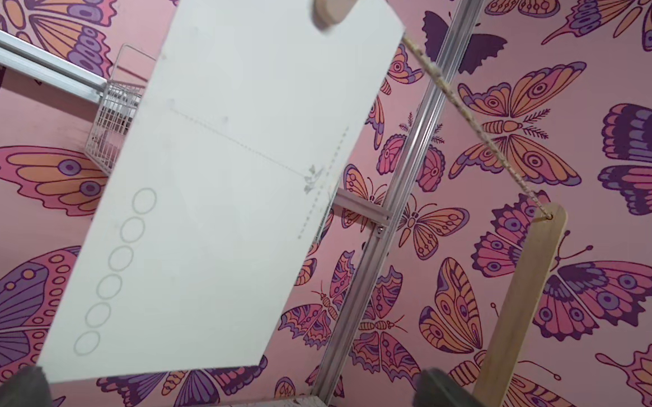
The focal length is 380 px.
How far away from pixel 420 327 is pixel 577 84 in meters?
0.502

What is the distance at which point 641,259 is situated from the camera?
686mm

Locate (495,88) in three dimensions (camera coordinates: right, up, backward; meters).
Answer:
(0.327, 0.222, -0.852)

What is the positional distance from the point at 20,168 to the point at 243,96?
0.395 metres

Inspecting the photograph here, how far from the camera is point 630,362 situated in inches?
26.37

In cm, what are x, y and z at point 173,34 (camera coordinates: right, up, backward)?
(-4.1, 4.3, -9.3)

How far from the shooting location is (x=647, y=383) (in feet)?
2.154

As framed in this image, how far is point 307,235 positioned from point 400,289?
2.454ft

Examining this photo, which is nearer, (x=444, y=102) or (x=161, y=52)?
(x=161, y=52)

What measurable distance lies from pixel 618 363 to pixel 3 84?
881 millimetres

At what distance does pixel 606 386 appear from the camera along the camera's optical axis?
677mm

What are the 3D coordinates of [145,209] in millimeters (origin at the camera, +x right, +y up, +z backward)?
(-53, -2, -102)

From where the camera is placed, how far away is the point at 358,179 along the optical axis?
0.829 metres

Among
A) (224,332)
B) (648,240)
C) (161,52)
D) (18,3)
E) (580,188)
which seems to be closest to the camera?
(161,52)

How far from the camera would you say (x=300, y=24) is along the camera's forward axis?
0.126 metres

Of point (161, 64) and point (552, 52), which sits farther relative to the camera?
point (552, 52)

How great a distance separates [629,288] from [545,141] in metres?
0.248

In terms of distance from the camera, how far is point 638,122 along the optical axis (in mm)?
720

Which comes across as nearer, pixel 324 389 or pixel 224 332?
pixel 224 332

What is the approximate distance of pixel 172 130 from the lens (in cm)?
10.2

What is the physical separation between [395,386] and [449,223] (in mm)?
329

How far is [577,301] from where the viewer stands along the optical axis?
0.716 meters

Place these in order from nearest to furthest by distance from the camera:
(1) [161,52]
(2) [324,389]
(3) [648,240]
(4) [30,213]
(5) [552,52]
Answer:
1. (1) [161,52]
2. (4) [30,213]
3. (3) [648,240]
4. (5) [552,52]
5. (2) [324,389]
